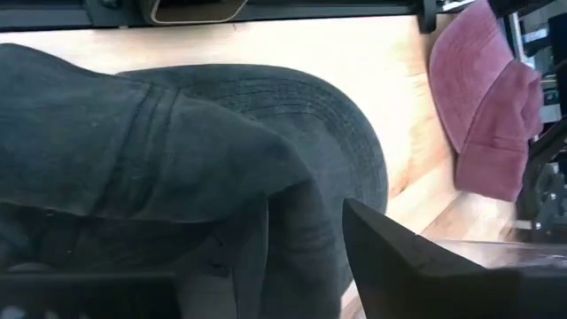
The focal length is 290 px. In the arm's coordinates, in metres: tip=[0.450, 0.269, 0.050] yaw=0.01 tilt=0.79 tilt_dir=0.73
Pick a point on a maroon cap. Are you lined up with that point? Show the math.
Maroon cap: at (485, 85)
Where the gripper would land if lowered straight down: (230, 204)
Offset right in the picture: about 0.263 m
Offset up in the picture: about 0.120 m
Picture right, in the arm's axes = (cos(yaw), sin(yaw)) = (cos(0.01), sin(0.01)) = (1.000, 0.010)
Picture up, in the arm's axes = (-sin(yaw), cos(yaw)) = (-0.010, 1.000)
Move = offset right * picture right + offset up * picture up = 0.263 * (1.000, 0.010) + 0.120 * (-0.010, 1.000) = (0.262, 0.123) m
New position = tip + move = (0.450, 0.269) + (0.262, 0.123) = (0.712, 0.392) m
Distance to move = sqrt(0.262^2 + 0.123^2) = 0.289 m
Lined up (within 0.02 m)? 0.289 >= 0.02, so no
